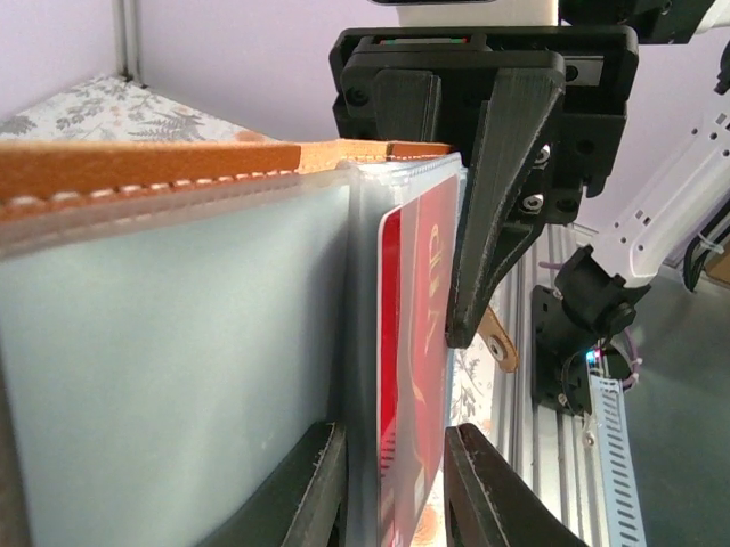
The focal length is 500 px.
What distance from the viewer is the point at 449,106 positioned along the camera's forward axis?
16.2 centimetres

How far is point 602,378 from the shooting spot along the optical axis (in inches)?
23.61

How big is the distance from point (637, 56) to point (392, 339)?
0.122m

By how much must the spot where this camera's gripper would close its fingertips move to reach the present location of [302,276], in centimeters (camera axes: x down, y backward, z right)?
(-3.4, 1.4, -1.6)

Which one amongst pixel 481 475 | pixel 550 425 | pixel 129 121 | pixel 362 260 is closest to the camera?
pixel 481 475

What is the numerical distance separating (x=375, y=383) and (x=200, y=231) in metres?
0.048

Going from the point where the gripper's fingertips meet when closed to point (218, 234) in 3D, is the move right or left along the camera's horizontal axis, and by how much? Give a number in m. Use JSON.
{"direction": "left", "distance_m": 0.025}

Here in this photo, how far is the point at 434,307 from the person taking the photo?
0.385 ft

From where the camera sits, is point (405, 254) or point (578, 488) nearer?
point (405, 254)

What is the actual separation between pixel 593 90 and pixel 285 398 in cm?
14.4

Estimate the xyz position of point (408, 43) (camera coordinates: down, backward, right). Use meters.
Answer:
(-0.077, -0.164, 0.015)

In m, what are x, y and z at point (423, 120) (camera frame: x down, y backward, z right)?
(-0.047, -0.149, 0.018)

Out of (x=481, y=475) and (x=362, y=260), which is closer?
(x=481, y=475)

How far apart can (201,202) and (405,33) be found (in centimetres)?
13.2

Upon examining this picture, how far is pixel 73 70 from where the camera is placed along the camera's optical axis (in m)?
0.756

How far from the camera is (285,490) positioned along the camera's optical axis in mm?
66

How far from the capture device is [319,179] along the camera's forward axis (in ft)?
0.269

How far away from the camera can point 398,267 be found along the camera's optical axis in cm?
9.4

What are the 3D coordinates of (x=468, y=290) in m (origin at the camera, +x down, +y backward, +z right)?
(0.004, -0.130, 0.028)

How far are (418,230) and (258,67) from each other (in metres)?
0.804

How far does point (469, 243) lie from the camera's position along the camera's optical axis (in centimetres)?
13.3

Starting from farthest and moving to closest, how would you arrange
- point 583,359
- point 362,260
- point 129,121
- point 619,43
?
point 129,121 > point 583,359 > point 619,43 > point 362,260

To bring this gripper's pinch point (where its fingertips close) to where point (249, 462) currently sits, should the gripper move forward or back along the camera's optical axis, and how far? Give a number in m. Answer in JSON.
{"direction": "back", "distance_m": 0.020}

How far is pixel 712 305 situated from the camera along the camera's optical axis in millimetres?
777

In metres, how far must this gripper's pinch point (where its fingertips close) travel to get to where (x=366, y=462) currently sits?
0.008

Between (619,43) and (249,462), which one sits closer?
(249,462)

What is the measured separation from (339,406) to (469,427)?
2.7 centimetres
